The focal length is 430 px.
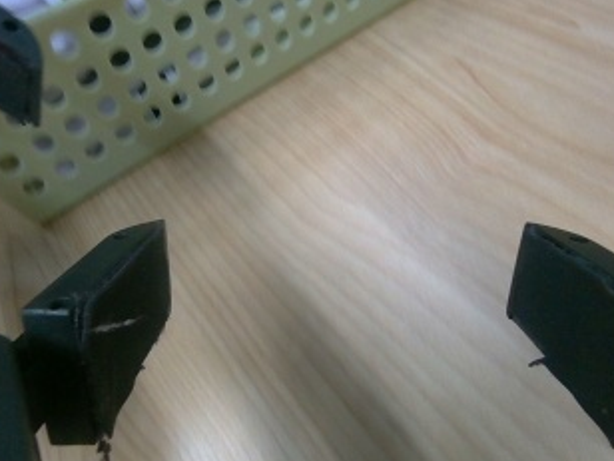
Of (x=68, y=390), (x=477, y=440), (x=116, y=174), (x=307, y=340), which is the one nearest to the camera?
(x=68, y=390)

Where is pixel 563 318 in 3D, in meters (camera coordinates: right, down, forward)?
(0.047, 0.016, 0.080)

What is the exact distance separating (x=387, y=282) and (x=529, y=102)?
110 millimetres

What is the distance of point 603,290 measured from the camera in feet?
0.231

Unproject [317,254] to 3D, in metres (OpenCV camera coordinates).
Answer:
(0.004, 0.009, 0.170)

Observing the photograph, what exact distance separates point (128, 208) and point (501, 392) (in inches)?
6.54

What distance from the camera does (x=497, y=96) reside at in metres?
0.201

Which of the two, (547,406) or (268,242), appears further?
(268,242)

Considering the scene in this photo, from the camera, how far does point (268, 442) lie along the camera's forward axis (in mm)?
136

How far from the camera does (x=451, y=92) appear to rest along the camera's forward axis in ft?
0.679

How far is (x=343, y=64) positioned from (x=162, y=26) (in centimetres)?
9.7

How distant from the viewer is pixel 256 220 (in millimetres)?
183

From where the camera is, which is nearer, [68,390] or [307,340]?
[68,390]

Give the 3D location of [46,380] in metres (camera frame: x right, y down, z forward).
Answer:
(-0.037, 0.022, 0.061)

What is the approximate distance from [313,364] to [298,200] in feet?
0.230

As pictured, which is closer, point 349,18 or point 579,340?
point 579,340

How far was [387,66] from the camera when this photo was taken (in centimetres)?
22.4

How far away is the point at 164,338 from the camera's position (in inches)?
6.31

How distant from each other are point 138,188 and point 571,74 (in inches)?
8.21

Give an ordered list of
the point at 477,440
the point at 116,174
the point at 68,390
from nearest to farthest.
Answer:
the point at 68,390, the point at 477,440, the point at 116,174

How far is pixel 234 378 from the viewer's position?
149 millimetres

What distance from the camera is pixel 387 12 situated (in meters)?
0.248

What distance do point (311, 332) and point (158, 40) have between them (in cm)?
13.5
